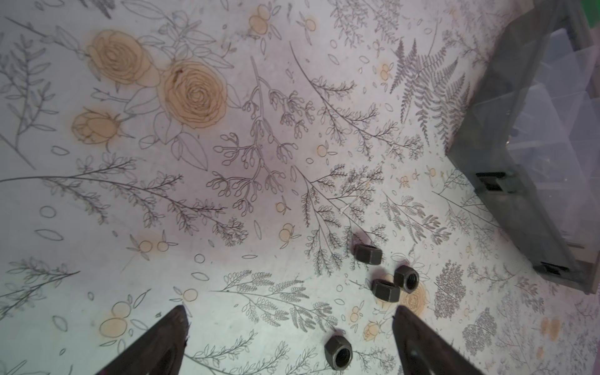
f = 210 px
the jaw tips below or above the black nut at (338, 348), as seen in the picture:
above
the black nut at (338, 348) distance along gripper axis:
3.9 cm
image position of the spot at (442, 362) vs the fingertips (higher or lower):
lower
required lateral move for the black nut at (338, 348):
right
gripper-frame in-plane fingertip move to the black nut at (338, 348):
3.9 cm right, then 9.2 cm down
